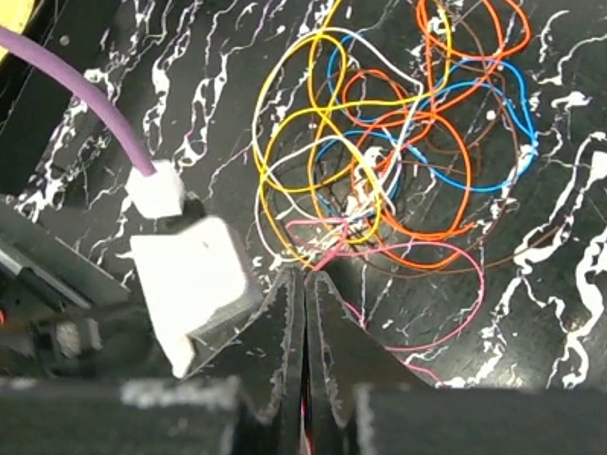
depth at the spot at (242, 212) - 486 millimeters.
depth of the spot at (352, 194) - 452 millimeters.
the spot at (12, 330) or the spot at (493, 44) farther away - The spot at (493, 44).
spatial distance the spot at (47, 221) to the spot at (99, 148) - 87 millimeters.
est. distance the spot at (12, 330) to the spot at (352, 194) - 251 millimeters.
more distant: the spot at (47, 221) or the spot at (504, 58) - The spot at (47, 221).
